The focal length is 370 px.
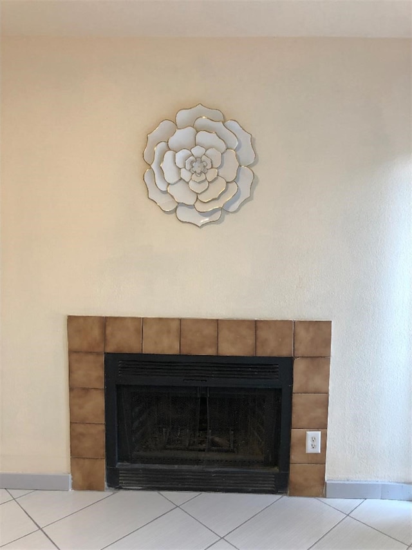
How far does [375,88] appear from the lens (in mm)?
1490

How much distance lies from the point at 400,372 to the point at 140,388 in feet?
3.65

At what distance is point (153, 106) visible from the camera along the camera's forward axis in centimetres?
152

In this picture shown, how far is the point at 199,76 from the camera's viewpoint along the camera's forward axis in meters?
1.51

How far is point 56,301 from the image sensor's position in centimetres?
160

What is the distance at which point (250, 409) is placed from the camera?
1.64 meters

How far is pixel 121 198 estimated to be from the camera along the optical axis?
60.9 inches

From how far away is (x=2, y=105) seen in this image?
5.06 ft

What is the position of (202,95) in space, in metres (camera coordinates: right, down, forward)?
(-0.01, -0.73, 1.51)

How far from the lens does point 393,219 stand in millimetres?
1525

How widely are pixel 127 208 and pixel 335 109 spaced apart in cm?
93

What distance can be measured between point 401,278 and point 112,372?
127 cm

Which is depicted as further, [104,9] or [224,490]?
[224,490]

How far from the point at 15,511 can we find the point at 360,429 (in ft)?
4.80

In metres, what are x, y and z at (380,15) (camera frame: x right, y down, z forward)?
(0.63, -0.94, 1.35)

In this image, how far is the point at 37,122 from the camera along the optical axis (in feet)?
5.06

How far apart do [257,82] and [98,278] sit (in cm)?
103

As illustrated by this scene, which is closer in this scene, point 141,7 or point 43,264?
point 141,7

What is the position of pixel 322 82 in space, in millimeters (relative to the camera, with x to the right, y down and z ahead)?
(468, -771, 1494)

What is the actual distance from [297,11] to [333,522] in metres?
1.92

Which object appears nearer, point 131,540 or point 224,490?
point 131,540
